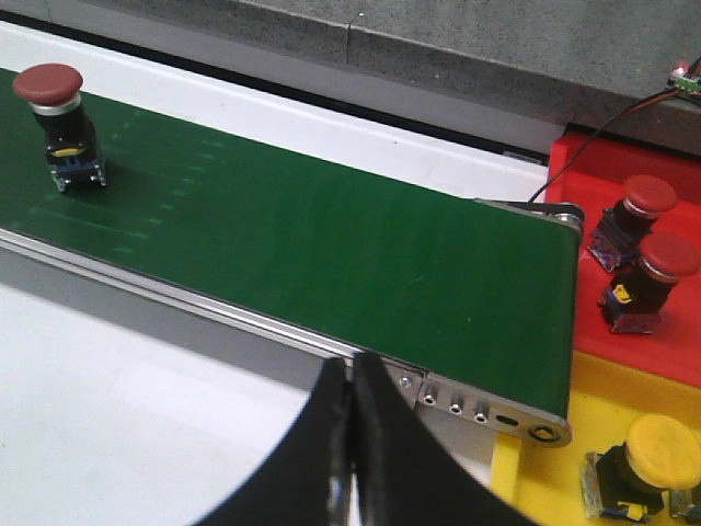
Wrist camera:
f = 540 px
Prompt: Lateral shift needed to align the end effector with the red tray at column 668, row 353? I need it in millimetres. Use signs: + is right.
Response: 229

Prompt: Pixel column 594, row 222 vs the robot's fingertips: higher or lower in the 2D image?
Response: Higher.

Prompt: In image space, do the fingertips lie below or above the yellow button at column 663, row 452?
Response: Above.

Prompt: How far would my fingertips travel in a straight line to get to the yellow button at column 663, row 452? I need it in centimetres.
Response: 22

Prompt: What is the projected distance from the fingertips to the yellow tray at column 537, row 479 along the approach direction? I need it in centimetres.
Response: 16

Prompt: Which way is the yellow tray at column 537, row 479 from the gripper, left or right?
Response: right

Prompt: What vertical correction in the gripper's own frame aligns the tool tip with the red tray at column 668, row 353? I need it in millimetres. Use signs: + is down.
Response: 138

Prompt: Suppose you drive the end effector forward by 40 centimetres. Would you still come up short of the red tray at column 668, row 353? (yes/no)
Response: No.

